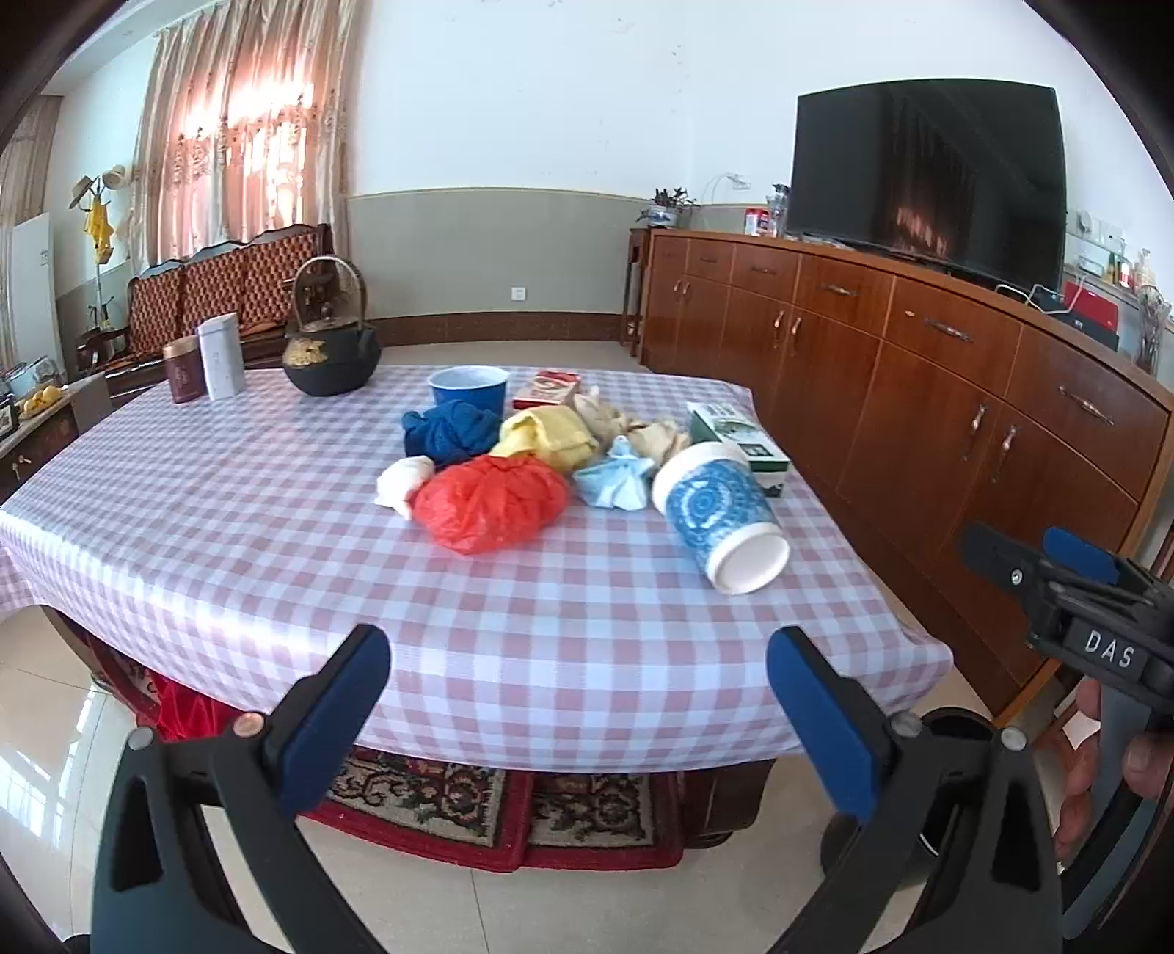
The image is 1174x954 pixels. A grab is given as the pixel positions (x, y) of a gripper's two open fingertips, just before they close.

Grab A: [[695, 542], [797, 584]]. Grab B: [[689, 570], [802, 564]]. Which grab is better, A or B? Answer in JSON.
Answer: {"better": "B", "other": "finger_hits_object"}

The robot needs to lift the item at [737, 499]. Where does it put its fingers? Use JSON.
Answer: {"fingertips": [[688, 561], [798, 563]]}

